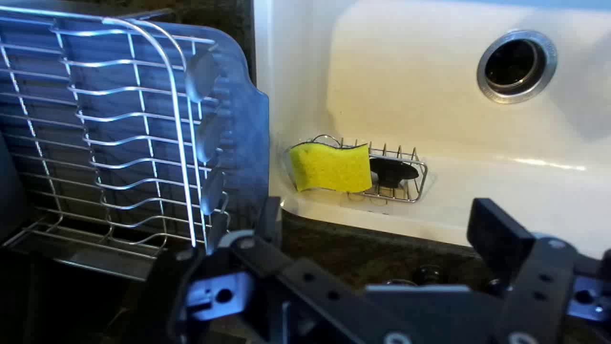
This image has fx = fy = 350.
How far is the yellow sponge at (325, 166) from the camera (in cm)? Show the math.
Real span ≈ 11.3 cm
Endpoints: (292, 166), (369, 167)
Span in pixels = √((369 − 292)² + (167 − 166)²) = 77 px
Distance = focal length × real span / span in pixels = 350 × 11.3 / 77 = 51.4 cm
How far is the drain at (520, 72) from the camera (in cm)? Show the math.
Real span ≈ 11.2 cm
Endpoints: (497, 39), (536, 94)
Span in pixels = √((536 − 497)² + (94 − 39)²) = 67 px
Distance = focal length × real span / span in pixels = 350 × 11.2 / 67 = 58.5 cm
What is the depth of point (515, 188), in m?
0.585
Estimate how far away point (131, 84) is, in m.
0.401
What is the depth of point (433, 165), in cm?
62.3
